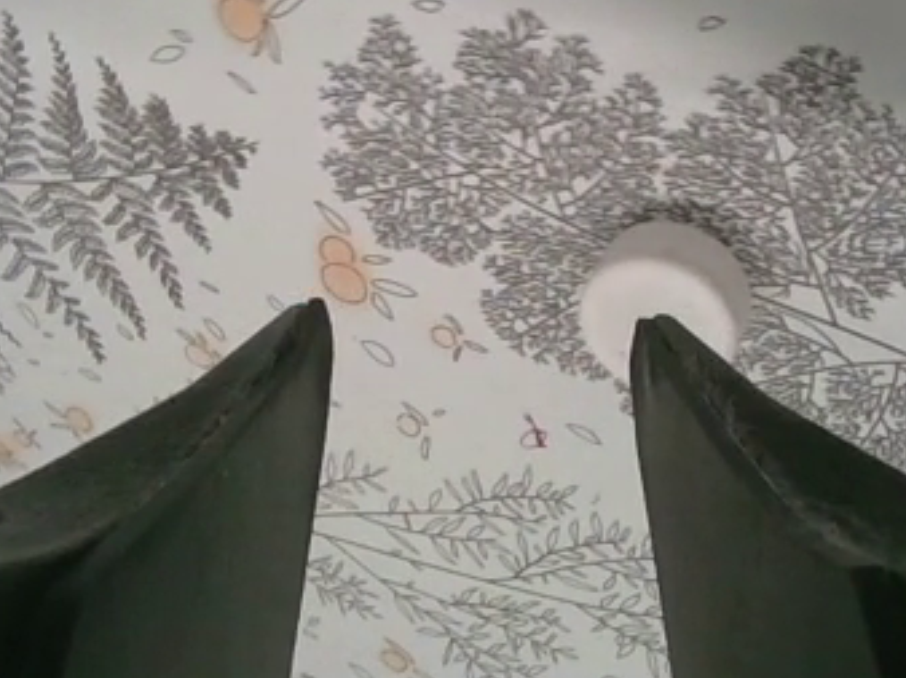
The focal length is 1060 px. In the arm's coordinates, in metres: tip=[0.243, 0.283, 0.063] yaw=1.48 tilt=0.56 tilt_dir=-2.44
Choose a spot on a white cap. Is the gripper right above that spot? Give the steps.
White cap: at (666, 288)
Where the gripper would land: (600, 180)
Gap right in the image: about 0.016 m
Gap up in the image: about -0.013 m
Image right, in the arm's axes = (cos(yaw), sin(yaw)) = (cos(1.48), sin(1.48)) = (0.091, 0.996)
Image up, in the arm's axes = (-sin(yaw), cos(yaw)) = (-0.996, 0.091)
Move = gap right * image right + gap up * image up = 0.016 * (0.091, 0.996) + (-0.013) * (-0.996, 0.091) = (0.014, 0.015) m
New position = tip + move = (0.243, 0.283) + (0.014, 0.015) = (0.257, 0.298) m
Distance to move = sqrt(0.014^2 + 0.015^2) = 0.021 m
Lined up (within 0.02 m)? 0.021 >= 0.02, so no
